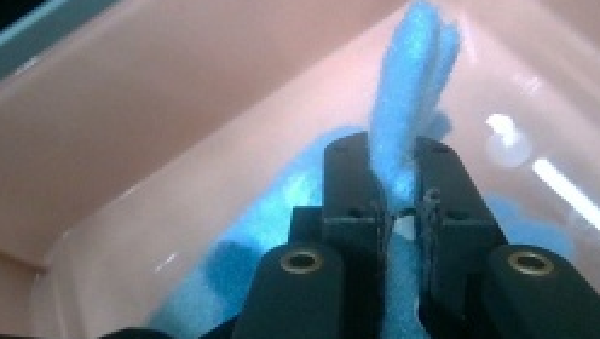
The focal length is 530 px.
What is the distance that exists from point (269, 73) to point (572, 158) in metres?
0.12

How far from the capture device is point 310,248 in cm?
7.4

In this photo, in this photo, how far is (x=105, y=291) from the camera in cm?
22.2

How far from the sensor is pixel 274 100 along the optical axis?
0.772ft

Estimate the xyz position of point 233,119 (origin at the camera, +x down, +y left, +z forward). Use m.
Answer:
(-0.022, 0.029, 0.238)

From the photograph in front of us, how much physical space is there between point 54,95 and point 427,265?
0.17 m

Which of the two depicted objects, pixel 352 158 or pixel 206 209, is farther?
pixel 206 209

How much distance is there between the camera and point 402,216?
3.43 inches

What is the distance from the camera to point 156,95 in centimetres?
21.3

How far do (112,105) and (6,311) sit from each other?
9.5 centimetres

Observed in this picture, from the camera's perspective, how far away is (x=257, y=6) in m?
0.20

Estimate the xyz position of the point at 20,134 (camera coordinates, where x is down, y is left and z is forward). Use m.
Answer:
(-0.013, 0.103, 0.200)

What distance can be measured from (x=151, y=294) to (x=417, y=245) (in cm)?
15.6

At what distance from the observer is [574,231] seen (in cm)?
16.7

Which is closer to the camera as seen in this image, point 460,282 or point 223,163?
point 460,282

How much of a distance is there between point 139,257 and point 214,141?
0.06 meters

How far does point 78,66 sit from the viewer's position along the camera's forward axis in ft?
0.63

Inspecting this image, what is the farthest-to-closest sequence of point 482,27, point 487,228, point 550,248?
1. point 482,27
2. point 550,248
3. point 487,228

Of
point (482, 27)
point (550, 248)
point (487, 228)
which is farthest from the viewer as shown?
point (482, 27)

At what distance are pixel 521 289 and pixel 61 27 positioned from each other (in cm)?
17.2

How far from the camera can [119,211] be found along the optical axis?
238 millimetres

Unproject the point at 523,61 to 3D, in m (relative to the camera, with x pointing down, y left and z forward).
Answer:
(-0.042, -0.088, 0.200)

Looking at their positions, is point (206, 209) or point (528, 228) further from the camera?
point (206, 209)
